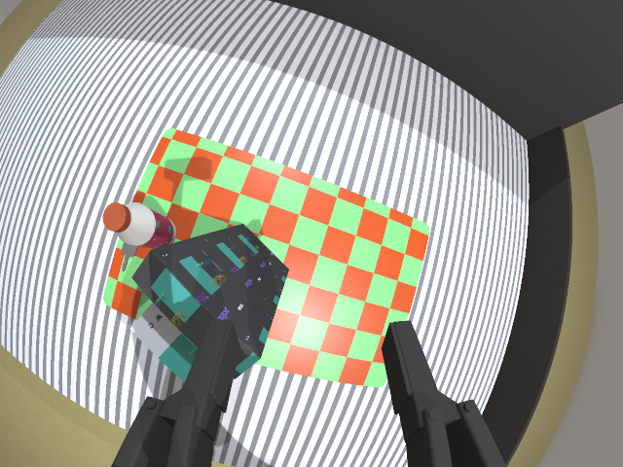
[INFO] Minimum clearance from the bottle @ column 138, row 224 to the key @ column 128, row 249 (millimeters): 20 mm
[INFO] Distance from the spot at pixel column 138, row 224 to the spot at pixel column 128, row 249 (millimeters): 148 mm
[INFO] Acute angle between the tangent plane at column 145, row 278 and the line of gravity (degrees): 73°
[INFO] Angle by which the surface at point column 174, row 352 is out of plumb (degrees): 90°
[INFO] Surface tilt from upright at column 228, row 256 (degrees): 17°
